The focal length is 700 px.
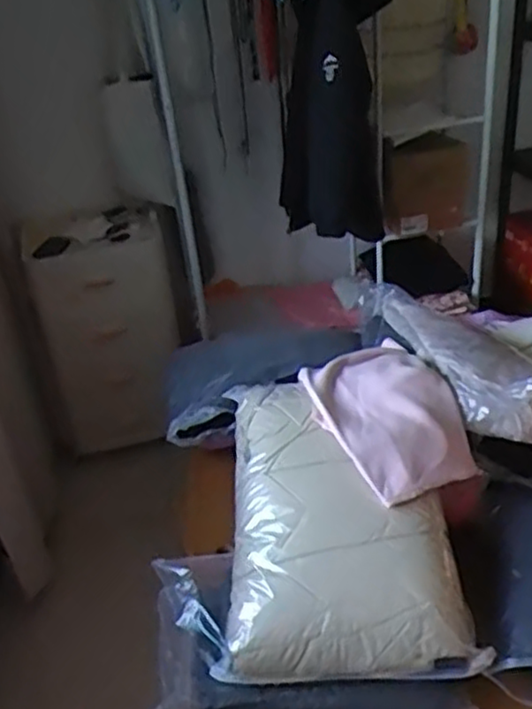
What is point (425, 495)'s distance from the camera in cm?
114.9

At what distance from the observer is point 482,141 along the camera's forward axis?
207.5cm

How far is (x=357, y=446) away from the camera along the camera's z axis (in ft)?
3.827

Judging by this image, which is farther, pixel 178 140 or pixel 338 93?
pixel 178 140

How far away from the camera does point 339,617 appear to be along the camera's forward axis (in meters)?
1.042

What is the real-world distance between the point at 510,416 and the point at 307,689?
1.829 ft

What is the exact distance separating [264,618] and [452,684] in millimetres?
296

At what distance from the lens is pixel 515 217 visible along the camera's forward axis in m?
2.704

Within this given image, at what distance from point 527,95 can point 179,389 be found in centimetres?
169.6

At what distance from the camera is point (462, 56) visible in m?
2.163

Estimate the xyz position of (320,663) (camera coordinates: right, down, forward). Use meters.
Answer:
(0.078, 0.447, 1.045)

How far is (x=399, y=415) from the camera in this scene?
1.212m

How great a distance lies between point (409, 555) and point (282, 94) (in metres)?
1.628

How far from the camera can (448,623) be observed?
105.0cm

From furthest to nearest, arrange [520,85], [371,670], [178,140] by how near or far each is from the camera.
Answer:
1. [520,85]
2. [178,140]
3. [371,670]

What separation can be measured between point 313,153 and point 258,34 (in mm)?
581

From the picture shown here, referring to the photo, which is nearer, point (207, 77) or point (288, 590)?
point (288, 590)

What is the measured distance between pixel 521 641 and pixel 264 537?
404mm

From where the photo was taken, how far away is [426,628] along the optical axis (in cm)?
103.8

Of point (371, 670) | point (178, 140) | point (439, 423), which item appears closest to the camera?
point (371, 670)

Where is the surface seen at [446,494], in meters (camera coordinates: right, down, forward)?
(0.306, 0.237, 1.215)

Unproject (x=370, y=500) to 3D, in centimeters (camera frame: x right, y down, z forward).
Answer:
(16.2, 22.6, 110.9)

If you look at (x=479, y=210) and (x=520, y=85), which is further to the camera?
(x=520, y=85)
